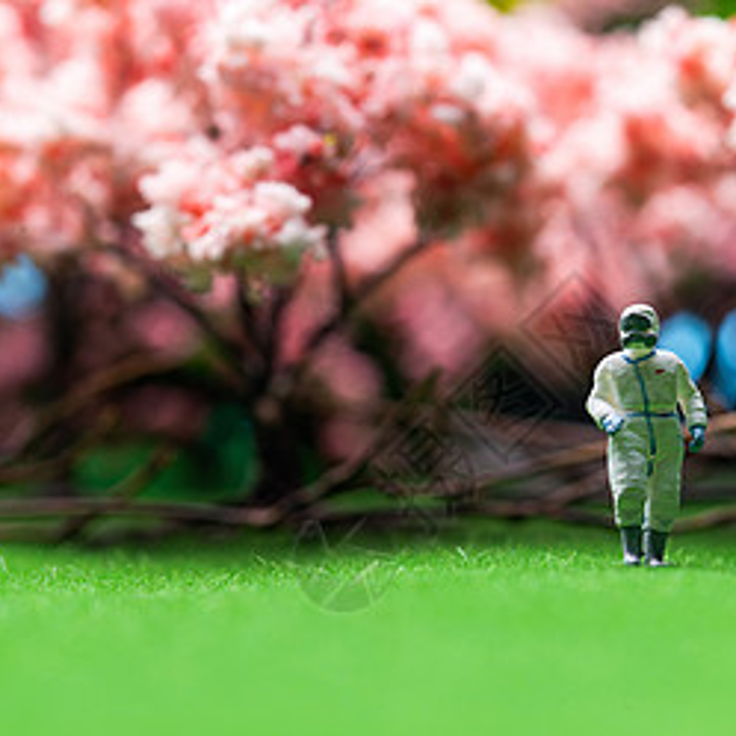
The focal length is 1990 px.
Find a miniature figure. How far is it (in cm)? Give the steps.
Pixel: (645, 433)
Edges: (642, 305), (651, 566)
Size in the image = sqrt((651 - 642)^2 + (566 - 305)^2) = 261 px
True size: about 2.1 cm
Depth = focal length * true size / size in the image = 1990 * 2.1 / 261 = 16.0 cm
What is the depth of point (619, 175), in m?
0.212
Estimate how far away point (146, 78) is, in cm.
20.4
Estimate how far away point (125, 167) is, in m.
0.190
